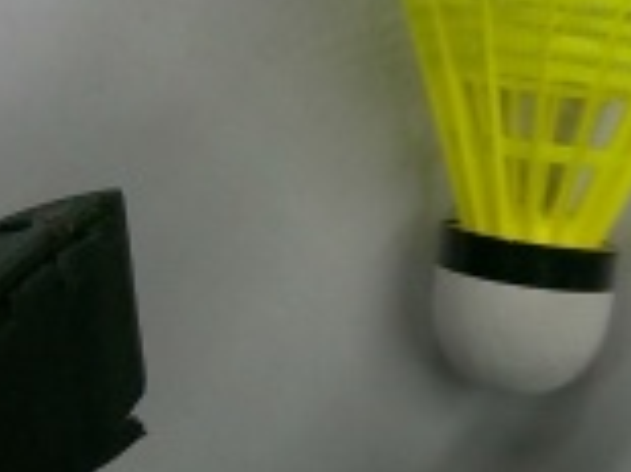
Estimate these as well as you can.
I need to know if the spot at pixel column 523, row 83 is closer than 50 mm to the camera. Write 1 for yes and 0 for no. 0
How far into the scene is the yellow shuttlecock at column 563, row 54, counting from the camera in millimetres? 117
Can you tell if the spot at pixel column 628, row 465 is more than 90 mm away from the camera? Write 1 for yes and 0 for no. 1
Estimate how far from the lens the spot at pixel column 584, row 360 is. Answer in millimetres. 128
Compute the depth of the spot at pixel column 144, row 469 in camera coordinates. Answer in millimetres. 146
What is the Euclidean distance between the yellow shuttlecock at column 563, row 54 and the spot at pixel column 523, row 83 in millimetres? 7
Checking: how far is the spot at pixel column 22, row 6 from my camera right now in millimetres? 156
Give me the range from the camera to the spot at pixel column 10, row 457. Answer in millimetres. 75
